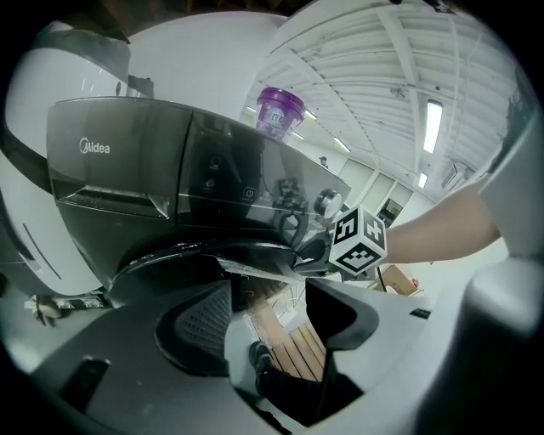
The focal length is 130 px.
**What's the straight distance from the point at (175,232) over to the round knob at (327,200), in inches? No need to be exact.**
11 in

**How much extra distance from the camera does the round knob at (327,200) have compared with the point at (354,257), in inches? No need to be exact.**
4 in

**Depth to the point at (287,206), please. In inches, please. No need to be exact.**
9 in

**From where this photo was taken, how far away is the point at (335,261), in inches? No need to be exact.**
7 in

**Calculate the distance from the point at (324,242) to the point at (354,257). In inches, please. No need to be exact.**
4 in

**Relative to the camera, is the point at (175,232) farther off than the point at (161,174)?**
yes

